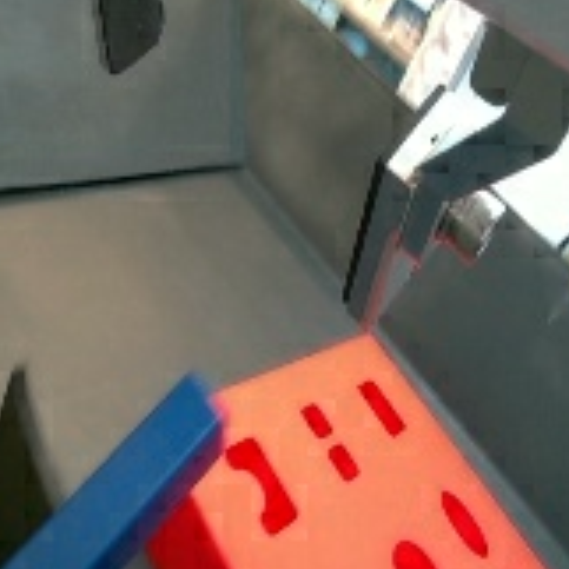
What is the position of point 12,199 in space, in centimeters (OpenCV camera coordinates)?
(-20.4, -4.8, 39.1)

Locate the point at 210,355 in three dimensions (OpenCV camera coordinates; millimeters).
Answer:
(-57, 40, 417)

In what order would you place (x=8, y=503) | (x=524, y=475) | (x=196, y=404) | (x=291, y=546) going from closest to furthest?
(x=196, y=404)
(x=8, y=503)
(x=291, y=546)
(x=524, y=475)

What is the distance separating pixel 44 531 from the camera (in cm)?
18.3

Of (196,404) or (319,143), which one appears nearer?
(196,404)

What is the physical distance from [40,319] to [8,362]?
0.037 metres

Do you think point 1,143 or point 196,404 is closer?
point 196,404

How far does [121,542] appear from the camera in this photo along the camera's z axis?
19.0 centimetres

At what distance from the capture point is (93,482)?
0.192m

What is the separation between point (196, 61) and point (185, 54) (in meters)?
0.018

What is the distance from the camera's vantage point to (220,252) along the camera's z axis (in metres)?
0.507

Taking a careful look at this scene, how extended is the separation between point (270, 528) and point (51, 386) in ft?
0.466

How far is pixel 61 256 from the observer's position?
1.266 ft

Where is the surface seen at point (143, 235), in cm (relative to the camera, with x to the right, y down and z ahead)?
(-12.0, -3.1, 45.7)

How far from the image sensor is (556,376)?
532 mm

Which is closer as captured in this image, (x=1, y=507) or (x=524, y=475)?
(x=1, y=507)

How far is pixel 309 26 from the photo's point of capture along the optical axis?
0.607 m

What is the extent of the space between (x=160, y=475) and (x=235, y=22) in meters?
0.518

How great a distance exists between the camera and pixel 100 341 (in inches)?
14.21

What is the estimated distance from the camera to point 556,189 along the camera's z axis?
0.615 meters

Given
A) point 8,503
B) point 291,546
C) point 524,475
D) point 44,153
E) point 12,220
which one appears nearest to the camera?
point 8,503

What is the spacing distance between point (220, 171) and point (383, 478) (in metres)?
0.334

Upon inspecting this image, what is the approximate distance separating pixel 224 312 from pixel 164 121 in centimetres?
16.8
